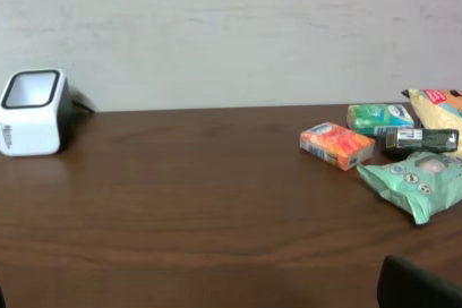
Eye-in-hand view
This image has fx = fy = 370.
### How far off is the green packet at x=425, y=182 from whoever took this picture?
Options: 23.8 centimeters | 16.0 centimeters | 35.3 centimeters
35.3 centimeters

### Could you estimate how far the orange box is from the camera?
Options: 42.6 centimeters | 20.4 centimeters | 4.7 centimeters | 9.8 centimeters
42.6 centimeters

### What distance is the small teal pack at x=371, y=119 from the camera at?
Options: 47.4 centimeters | 33.8 centimeters | 93.1 centimeters | 66.4 centimeters
47.4 centimeters

### Give the 3D distance separating the green packet at x=425, y=182 and the small teal pack at x=371, y=119.
Options: 61.0 centimeters | 14.4 centimeters | 29.6 centimeters | 125.5 centimeters
14.4 centimeters

### Tell me the actual length of the orange box.
Options: 13.6 centimeters | 7.8 centimeters
7.8 centimeters

